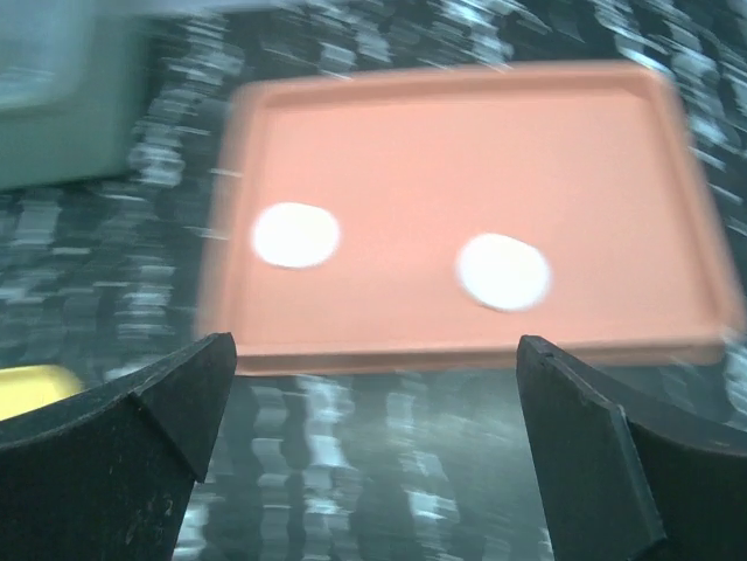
**If the robot grabbed at the view's centre and missed the dough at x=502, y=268, which way should the next attempt move, left or right?**
Right

**If this photo were flipped left to right, which half would the dough appear in, left or right?**
Left

